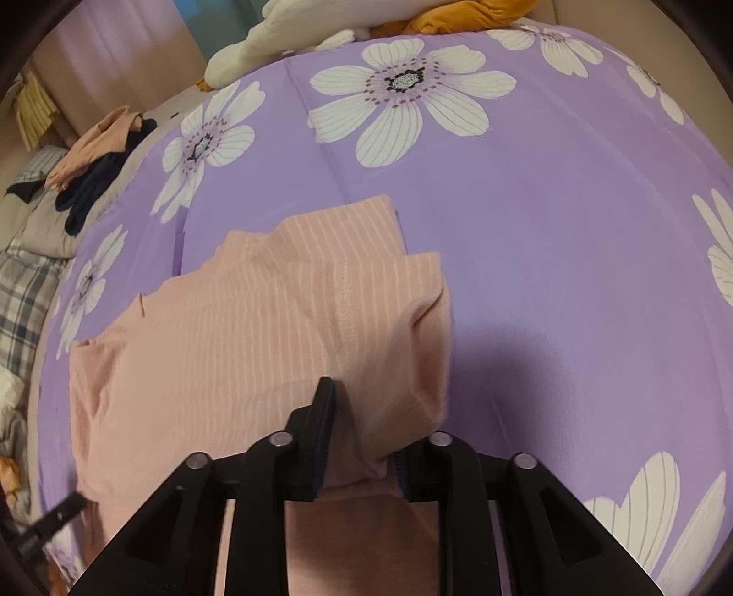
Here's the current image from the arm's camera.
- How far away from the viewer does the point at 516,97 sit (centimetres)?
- ~18.5 centimetres
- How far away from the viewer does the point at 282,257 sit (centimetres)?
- ~14.7 centimetres
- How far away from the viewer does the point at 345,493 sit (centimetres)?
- ~10.0 centimetres
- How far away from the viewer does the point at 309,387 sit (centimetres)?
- ~12.4 centimetres
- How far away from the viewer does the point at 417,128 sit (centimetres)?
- ~20.2 centimetres
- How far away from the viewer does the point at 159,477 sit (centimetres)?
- ~11.7 centimetres
